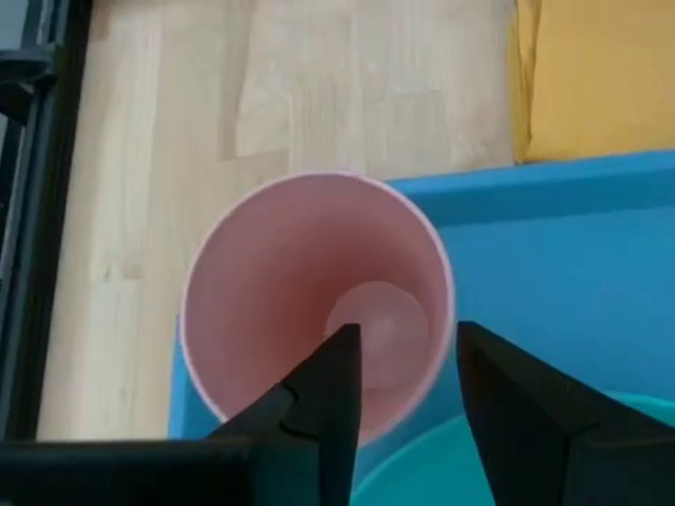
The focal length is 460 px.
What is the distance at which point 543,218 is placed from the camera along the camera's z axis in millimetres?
215

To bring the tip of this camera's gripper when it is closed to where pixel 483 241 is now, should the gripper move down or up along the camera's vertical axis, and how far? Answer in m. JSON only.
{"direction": "up", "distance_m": 0.026}

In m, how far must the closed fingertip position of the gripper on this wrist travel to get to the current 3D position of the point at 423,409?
0.116

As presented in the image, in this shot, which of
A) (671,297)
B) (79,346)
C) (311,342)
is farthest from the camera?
(79,346)

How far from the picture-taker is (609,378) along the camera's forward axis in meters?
0.189

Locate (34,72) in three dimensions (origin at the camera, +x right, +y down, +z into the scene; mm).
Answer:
(-195, -117, 303)

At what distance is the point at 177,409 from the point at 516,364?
0.185 metres

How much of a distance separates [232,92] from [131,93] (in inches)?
3.01

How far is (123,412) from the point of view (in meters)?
0.253

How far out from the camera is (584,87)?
218 millimetres

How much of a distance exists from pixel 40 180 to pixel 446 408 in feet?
0.913

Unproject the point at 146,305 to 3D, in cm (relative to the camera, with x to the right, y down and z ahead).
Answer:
(-10.8, 3.0, 26.5)

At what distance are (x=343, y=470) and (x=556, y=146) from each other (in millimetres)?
193

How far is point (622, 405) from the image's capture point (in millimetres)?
63

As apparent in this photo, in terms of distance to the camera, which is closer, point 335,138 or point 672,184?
point 672,184

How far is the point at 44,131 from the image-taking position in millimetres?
304

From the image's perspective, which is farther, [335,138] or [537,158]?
[335,138]

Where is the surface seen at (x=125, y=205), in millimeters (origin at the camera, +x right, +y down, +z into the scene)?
(-130, -29, 287)

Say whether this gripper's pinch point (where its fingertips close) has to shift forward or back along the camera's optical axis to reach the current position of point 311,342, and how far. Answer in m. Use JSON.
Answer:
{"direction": "forward", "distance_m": 0.051}

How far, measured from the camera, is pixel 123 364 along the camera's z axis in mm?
260

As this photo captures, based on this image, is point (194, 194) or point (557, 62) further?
point (194, 194)

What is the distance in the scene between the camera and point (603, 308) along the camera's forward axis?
196mm

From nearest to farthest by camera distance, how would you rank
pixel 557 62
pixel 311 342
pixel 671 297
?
pixel 311 342 < pixel 671 297 < pixel 557 62

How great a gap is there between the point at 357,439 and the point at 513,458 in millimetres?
32

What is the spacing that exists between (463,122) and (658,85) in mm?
93

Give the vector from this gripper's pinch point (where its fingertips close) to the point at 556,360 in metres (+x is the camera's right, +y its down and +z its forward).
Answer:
(0.082, 0.028, 0.089)

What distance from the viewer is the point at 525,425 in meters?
0.068
